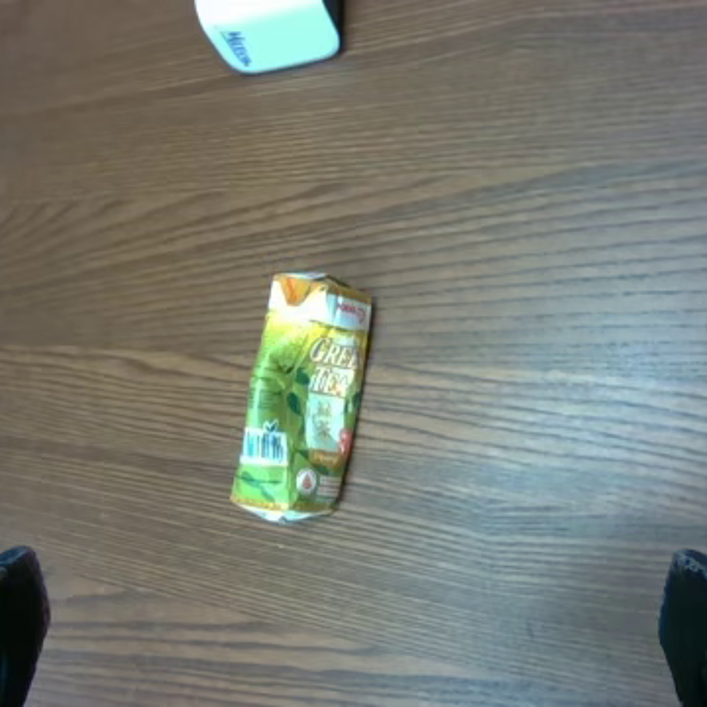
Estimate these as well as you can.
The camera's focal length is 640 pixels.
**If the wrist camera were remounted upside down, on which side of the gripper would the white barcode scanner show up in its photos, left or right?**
right

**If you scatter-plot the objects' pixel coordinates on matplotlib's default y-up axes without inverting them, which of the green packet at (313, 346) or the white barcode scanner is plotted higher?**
the green packet

